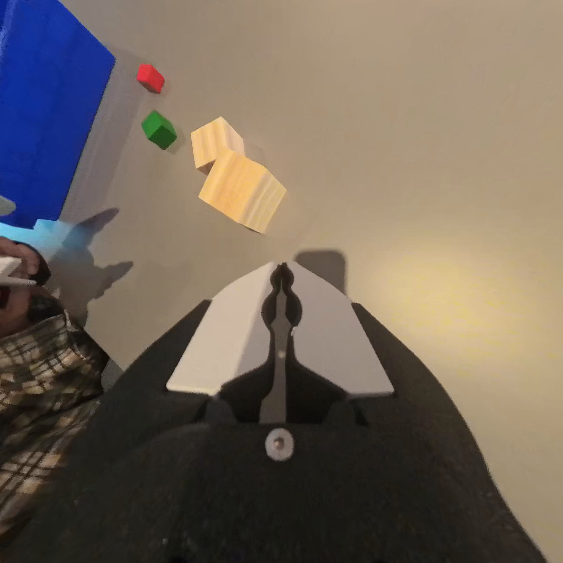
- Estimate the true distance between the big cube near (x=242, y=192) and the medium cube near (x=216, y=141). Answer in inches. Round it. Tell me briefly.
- My estimate is 3 inches.
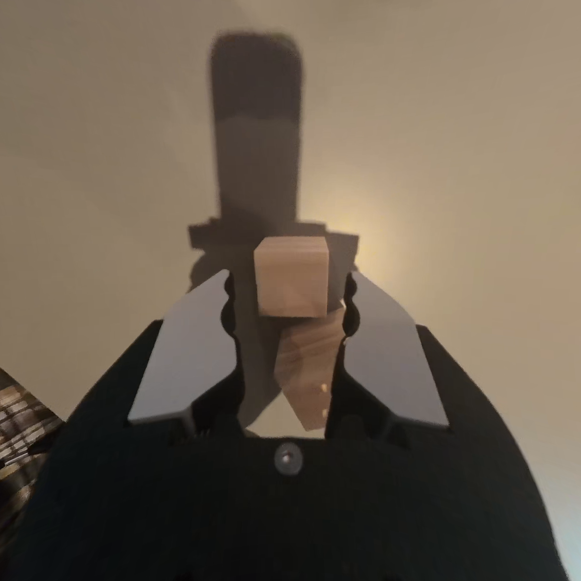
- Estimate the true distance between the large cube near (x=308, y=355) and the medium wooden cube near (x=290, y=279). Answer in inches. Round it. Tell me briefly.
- My estimate is 2 inches.
